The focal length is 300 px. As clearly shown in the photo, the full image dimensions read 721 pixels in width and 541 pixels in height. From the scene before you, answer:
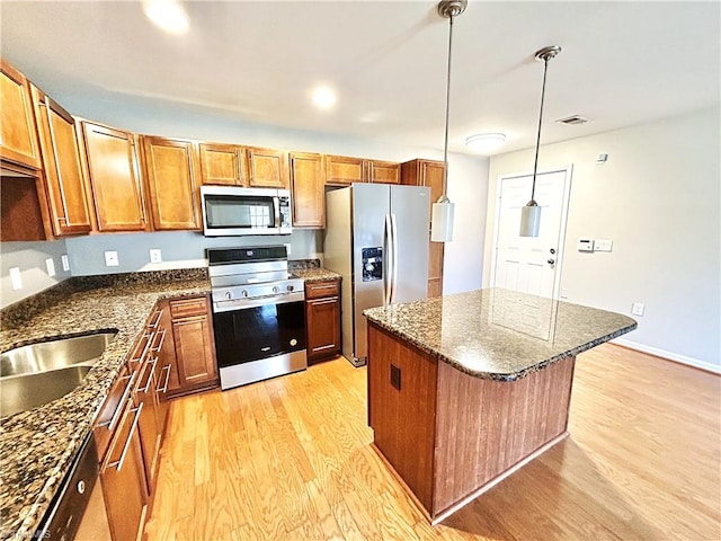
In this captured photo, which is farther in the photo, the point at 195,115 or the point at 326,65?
the point at 195,115

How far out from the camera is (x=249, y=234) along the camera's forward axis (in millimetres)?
2746

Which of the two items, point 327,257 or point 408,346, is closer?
point 408,346

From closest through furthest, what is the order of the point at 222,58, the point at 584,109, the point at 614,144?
the point at 222,58
the point at 584,109
the point at 614,144

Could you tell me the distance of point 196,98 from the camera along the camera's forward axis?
7.75 feet

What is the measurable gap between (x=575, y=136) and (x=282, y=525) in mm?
4499

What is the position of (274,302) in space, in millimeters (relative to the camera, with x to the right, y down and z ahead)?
(-760, 283, 2637)

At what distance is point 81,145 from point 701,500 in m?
4.14

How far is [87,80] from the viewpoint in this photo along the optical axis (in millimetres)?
2047

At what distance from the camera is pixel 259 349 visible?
2.66 metres

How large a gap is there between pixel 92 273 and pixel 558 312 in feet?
11.4

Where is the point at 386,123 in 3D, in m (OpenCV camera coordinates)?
(0.27, -1.47, 2.99)

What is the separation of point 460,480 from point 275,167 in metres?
2.73

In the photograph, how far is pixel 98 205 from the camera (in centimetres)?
211

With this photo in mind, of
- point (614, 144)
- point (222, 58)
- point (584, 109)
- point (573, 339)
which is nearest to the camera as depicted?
point (573, 339)

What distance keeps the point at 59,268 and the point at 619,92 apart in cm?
444

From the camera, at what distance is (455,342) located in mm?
1310

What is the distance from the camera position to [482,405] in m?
1.51

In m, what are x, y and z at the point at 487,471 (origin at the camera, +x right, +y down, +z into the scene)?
(0.69, 1.10, 1.64)

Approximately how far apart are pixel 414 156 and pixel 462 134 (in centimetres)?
78

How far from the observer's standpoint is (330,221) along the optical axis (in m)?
3.10

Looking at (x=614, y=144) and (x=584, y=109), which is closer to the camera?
(x=584, y=109)

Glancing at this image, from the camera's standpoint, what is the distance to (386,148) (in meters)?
3.74
